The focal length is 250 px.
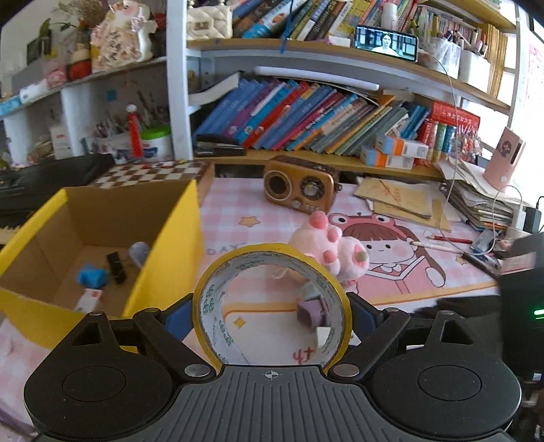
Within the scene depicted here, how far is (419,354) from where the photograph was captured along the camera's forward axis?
6.0 centimetres

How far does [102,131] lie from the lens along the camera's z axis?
0.641m

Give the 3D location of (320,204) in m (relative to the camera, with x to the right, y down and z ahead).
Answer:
(0.084, -0.054, 0.451)

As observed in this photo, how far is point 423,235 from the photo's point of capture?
434 millimetres

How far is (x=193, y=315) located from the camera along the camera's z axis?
0.124 metres

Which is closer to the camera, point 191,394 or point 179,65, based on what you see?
point 191,394

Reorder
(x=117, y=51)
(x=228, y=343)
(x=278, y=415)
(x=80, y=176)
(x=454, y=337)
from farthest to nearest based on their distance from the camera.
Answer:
(x=80, y=176) → (x=117, y=51) → (x=228, y=343) → (x=454, y=337) → (x=278, y=415)

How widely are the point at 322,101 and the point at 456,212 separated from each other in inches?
17.17

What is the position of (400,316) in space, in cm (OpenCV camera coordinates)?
(5.0, 3.2, 8.7)

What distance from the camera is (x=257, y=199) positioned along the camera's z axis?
1.674 feet

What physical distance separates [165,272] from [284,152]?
504 millimetres

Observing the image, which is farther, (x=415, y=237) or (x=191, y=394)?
(x=415, y=237)

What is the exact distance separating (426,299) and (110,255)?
0.452m

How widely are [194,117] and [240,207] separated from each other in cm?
29.3

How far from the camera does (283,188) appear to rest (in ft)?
1.523

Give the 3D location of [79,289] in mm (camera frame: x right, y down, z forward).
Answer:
(-287, 81, 290)

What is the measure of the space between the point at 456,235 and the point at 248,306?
1.492 feet

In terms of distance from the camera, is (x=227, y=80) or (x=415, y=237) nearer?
(x=415, y=237)

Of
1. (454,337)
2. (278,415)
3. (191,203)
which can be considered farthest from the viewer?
(191,203)

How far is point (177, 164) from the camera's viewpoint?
540 millimetres

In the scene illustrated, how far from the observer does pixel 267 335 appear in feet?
0.880

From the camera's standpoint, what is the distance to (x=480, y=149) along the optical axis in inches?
22.53
